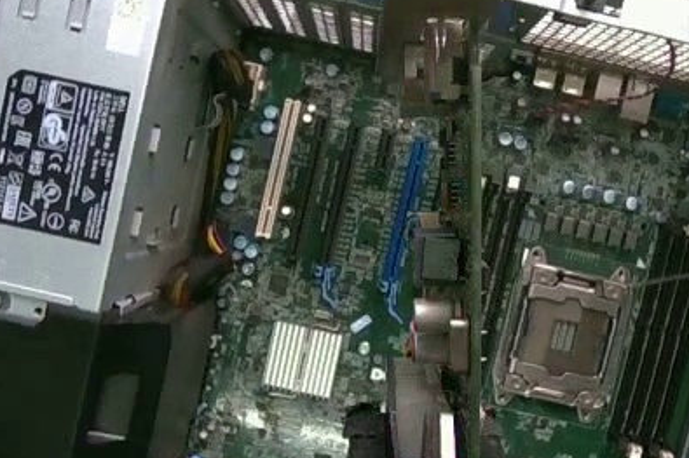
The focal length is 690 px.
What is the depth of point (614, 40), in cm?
35.2
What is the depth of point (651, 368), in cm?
43.7
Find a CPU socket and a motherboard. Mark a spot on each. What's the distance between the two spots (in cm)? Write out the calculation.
CPU socket: at (564, 324), depth ≈ 43.3 cm
Motherboard: at (606, 190), depth ≈ 43.0 cm
Gap across the image ≈ 8.8 cm
Depth gap = 43.3 - 43.0 = 0.3 cm
Distance = √(gap across the image² + depth gap²) = √(8.8² + 0.3²) = 8.8 cm
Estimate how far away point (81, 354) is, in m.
0.28
